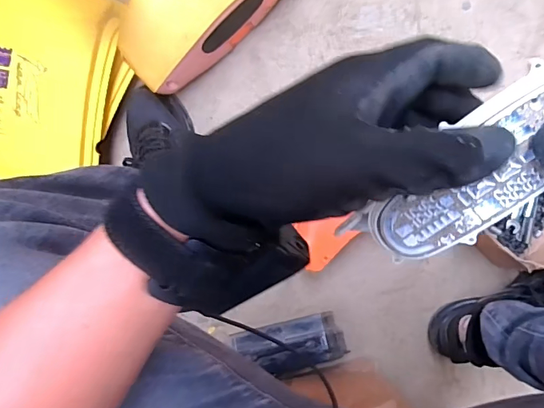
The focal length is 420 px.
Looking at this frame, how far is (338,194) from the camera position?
0.531 ft

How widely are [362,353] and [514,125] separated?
58.4cm

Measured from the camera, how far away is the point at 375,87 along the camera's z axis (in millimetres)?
176

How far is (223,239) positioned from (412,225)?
0.093 meters

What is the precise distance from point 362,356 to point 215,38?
1.793ft

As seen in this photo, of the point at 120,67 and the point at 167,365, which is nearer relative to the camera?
the point at 167,365

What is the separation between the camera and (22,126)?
2.182ft

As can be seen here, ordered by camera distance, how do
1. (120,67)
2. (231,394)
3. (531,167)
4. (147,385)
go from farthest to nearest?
(120,67), (231,394), (147,385), (531,167)

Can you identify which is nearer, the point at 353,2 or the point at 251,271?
the point at 251,271

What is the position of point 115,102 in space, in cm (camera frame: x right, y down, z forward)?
(-23.2, -15.4, 65.8)

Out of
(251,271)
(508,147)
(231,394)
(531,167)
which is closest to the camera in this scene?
(508,147)

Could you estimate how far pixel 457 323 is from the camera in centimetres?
59.4

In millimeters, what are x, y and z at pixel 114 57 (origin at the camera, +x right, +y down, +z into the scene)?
(-227, -215, 638)

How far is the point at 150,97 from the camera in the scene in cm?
67.2

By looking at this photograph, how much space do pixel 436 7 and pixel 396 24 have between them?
0.066 metres

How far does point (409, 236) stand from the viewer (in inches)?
8.19

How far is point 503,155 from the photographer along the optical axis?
0.499ft

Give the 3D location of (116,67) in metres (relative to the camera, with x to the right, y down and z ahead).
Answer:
(-0.225, -0.203, 0.645)

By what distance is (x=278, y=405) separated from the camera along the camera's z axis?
1.258 ft

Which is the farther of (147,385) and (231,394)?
(231,394)

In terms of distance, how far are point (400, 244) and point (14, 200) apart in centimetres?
26.2

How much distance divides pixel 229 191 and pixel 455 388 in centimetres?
66.3

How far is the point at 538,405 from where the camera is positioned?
352 millimetres
